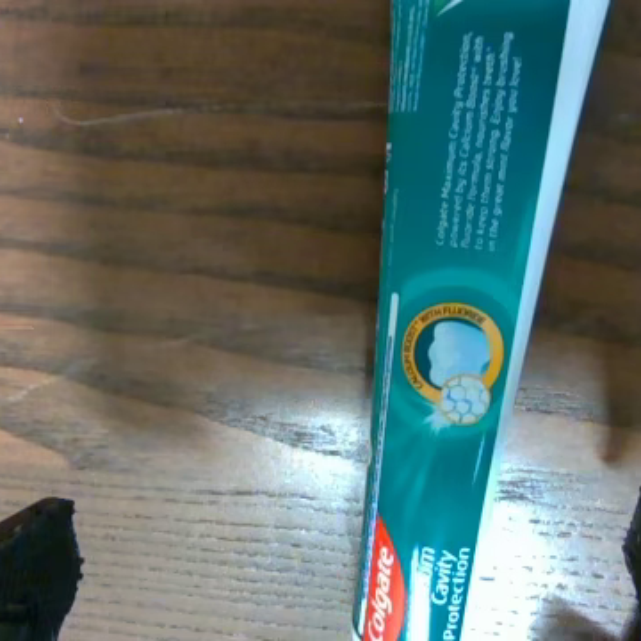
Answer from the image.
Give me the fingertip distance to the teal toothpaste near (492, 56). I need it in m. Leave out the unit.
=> 0.074
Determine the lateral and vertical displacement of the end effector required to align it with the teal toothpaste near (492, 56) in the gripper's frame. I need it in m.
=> right: 0.021, up: 0.070
